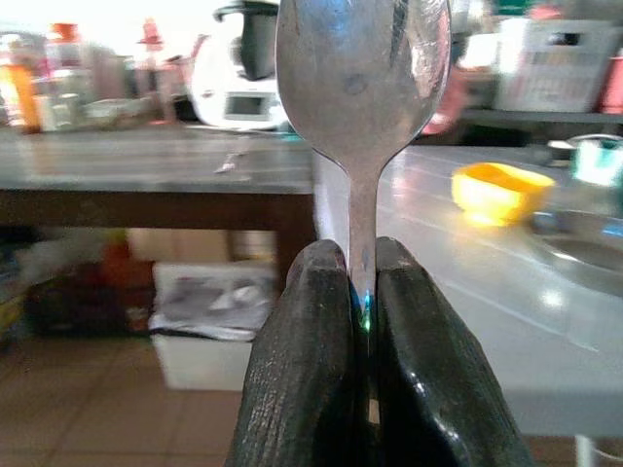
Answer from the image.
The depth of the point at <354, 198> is 100 mm.
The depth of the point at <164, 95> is 1085 mm.
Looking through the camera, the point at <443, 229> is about 467 mm away.
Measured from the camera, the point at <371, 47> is 105 mm away.
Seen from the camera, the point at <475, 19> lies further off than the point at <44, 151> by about 177 mm.
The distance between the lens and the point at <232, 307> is 1068 mm.
